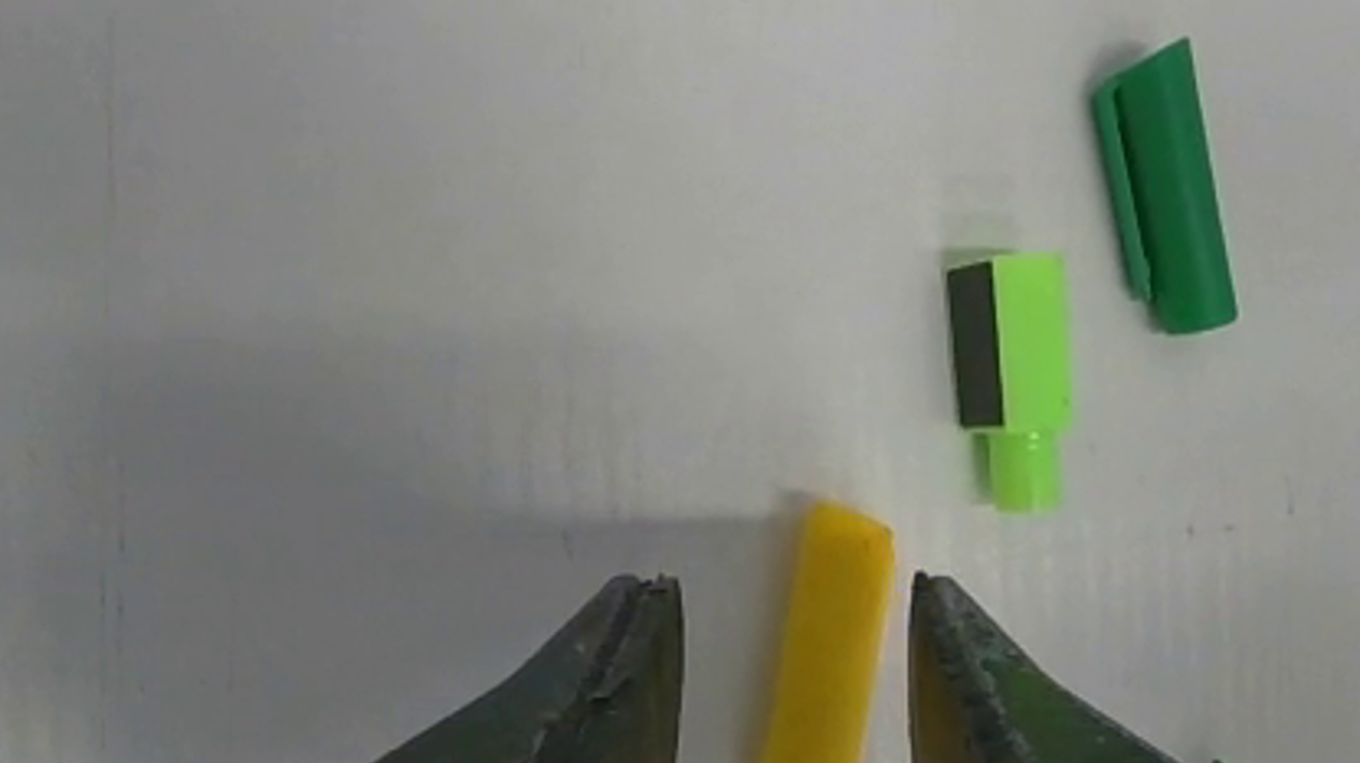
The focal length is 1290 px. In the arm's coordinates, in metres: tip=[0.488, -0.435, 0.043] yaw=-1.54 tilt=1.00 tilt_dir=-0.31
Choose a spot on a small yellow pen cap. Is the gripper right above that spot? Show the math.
Small yellow pen cap: at (843, 551)
Going straight down, the gripper lands at: (733, 594)
Error right in the image ~ 0.011 m
Error up in the image ~ 0.006 m
Image right, in the arm's axes = (cos(yaw), sin(yaw)) = (cos(-1.54), sin(-1.54)) = (0.031, -1.000)
Image up, in the arm's axes = (-sin(yaw), cos(yaw)) = (1.000, 0.031)
Move = error right * image right + error up * image up = 0.011 * (0.031, -1.000) + 0.006 * (1.000, 0.031) = (0.006, -0.011) m
Target = tip + move = (0.488, -0.435) + (0.006, -0.011) = (0.494, -0.446) m
Distance to move = sqrt(0.006**2 + (-0.011)**2) = 0.013 m
Lined up (within 0.02 m)? 0.013 < 0.02, so yes
